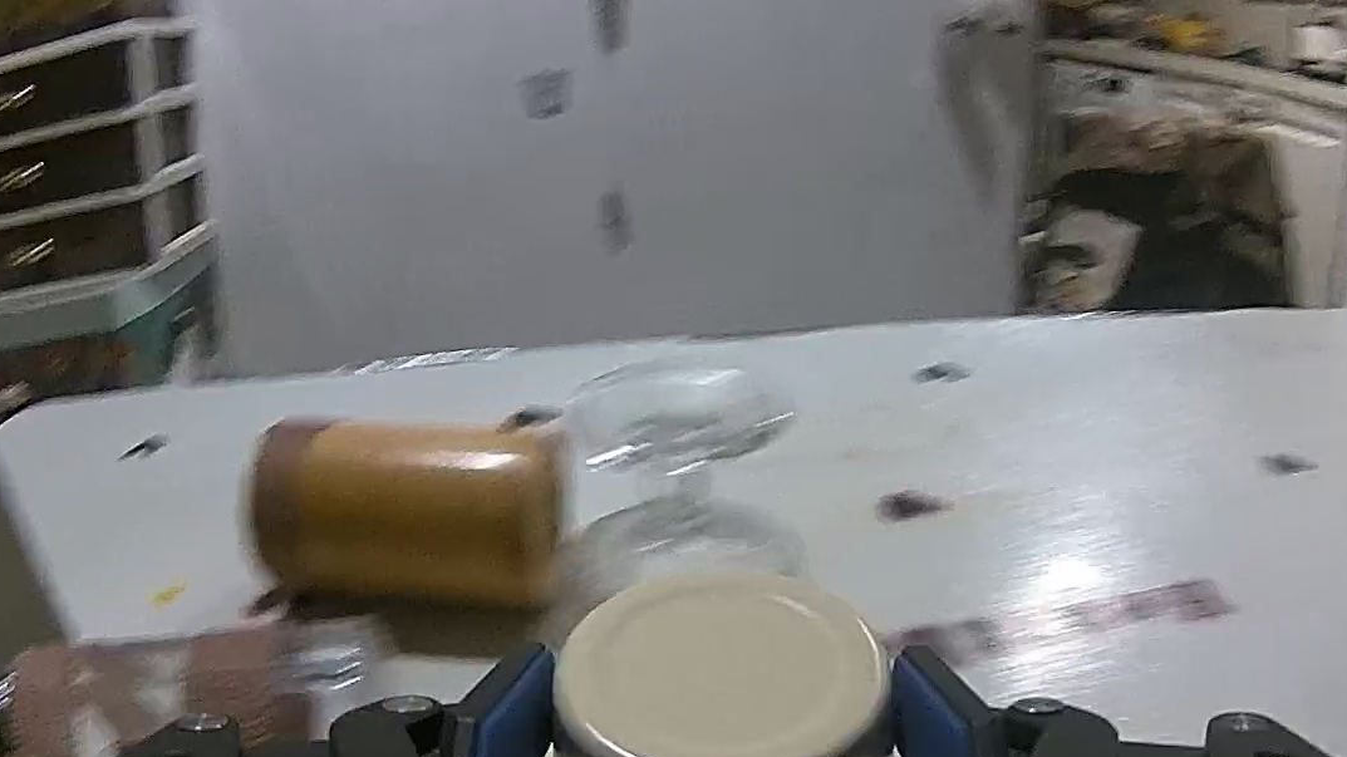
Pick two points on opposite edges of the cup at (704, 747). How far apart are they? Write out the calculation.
Real size ~ 4.5 cm
Endpoints: (555, 747), (891, 747)
Size in the image = 891 - 555 = 336 px
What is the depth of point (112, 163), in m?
0.85
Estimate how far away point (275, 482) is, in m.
0.34
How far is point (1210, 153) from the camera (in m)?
1.22
